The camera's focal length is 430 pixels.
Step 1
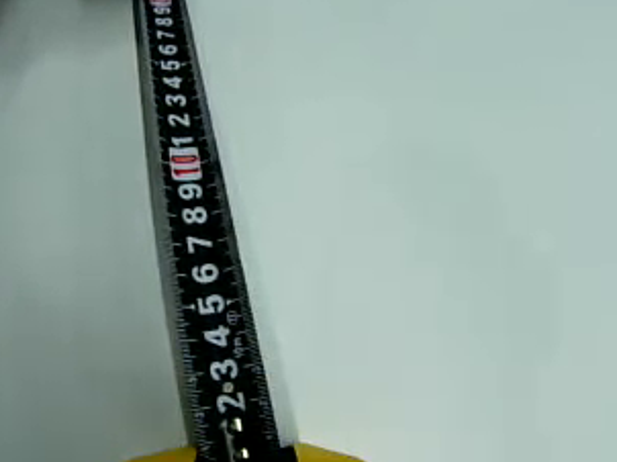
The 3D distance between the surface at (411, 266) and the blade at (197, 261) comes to 7.6 cm.
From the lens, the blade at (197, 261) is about 12.4 cm away.
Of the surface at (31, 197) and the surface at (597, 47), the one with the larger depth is the surface at (597, 47).
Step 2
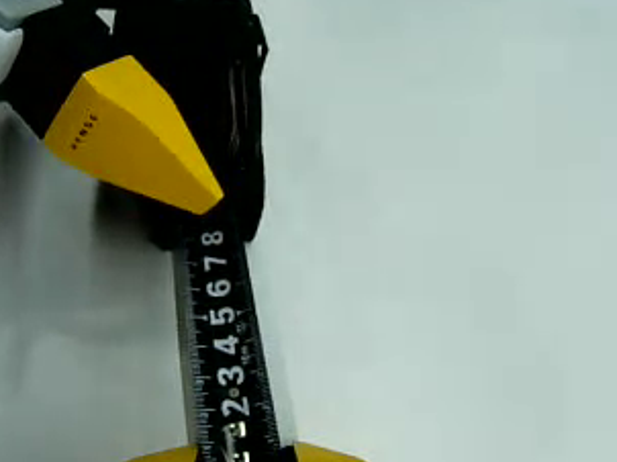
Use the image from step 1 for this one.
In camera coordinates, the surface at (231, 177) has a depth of 15.6 cm.
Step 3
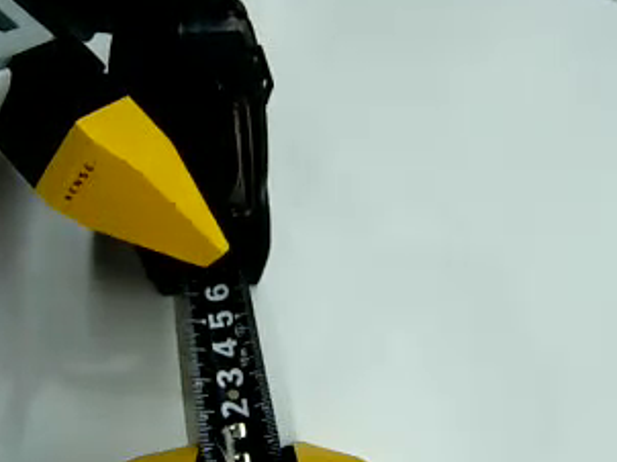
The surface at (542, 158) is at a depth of 22.0 cm.
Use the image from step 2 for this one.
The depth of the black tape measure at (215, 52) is 12.7 cm.
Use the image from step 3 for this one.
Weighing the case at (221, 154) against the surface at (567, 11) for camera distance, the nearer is the case at (221, 154).
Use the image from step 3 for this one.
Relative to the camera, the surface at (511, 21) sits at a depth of 32.2 cm.
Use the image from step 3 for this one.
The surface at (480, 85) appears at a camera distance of 25.0 cm.
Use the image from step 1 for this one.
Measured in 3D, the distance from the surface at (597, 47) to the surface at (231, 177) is 25.8 cm.
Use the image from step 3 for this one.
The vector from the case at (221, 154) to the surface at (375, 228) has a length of 7.9 cm.
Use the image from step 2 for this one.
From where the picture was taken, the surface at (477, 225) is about 18.2 cm away.
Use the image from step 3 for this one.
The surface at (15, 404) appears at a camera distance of 12.1 cm.
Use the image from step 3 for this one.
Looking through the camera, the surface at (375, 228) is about 18.0 cm away.
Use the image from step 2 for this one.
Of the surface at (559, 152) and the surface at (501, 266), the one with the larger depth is the surface at (559, 152).
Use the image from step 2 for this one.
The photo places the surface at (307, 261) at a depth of 16.4 cm.
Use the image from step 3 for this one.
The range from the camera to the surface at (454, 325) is 16.0 cm.
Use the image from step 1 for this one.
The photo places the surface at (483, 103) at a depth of 18.7 cm.
